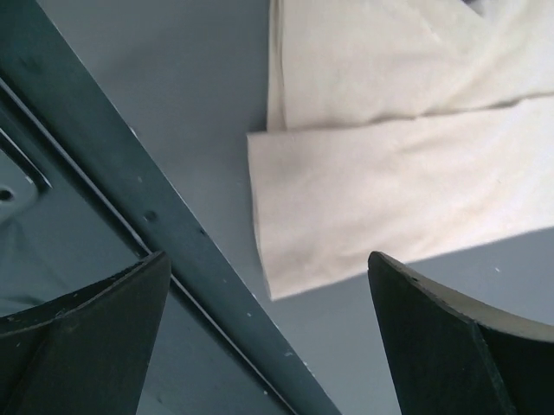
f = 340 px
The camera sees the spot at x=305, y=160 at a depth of 20.7 cm.
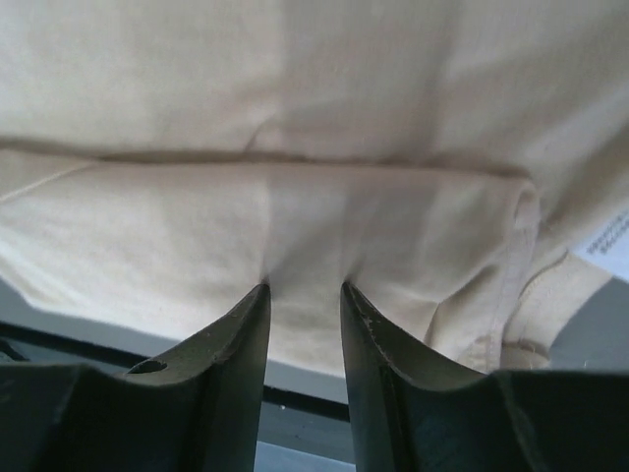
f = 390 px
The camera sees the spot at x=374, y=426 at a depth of 7.3 cm.
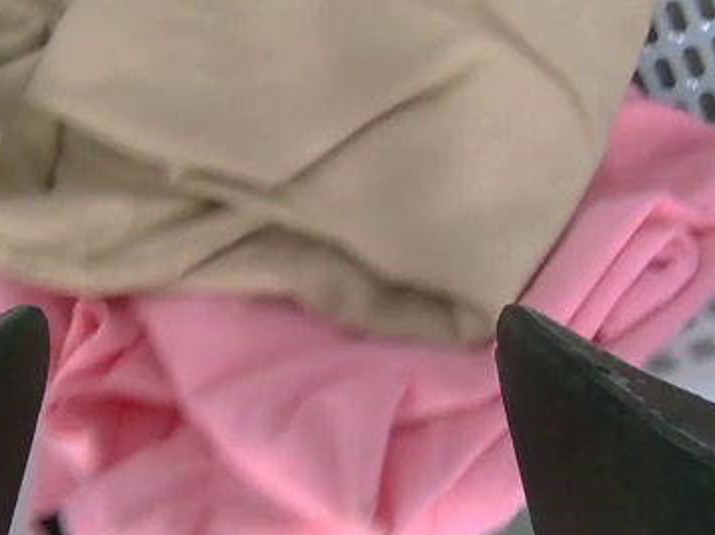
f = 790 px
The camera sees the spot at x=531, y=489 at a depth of 13.5 cm.
